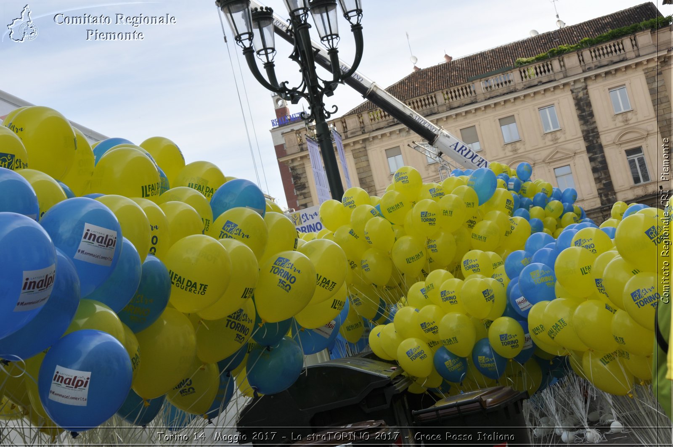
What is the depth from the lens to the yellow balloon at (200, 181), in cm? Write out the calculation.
Opposite edges: (182, 169), (221, 185)
Actual size parallel to the image plane: about 29.5 cm
Apparent size = sqrt((221 - 182)^2 + (185 - 169)^2) = 42 px
Focal length: about 610 px
Depth = focal length * actual size / apparent size = 610 * 29.5 / 42 = 428.5 cm
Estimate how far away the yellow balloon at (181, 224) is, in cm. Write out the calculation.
Opposite edges: (161, 203), (171, 245)
Actual size parallel to the image plane: about 24.5 cm
Apparent size = sqrt((171 - 161)^2 + (245 - 203)^2) = 43 px
Depth = focal length * actual size / apparent size = 610 * 24.5 / 43 = 347.6 cm
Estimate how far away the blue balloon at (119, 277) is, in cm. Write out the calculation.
Opposite edges: (126, 238), (87, 298)
Actual size parallel to the image plane: about 32.0 cm
Apparent size = sqrt((126 - 87)^2 + (298 - 238)^2) = 72 px
Depth = focal length * actual size / apparent size = 610 * 32.0 / 72 = 271.1 cm
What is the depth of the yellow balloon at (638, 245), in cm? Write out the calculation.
Opposite edges: (640, 212), (640, 270)
Actual size parallel to the image plane: about 36.7 cm
Apparent size = 270 - 212 = 58 px
Depth = focal length * actual size / apparent size = 610 * 36.7 / 58 = 386.0 cm
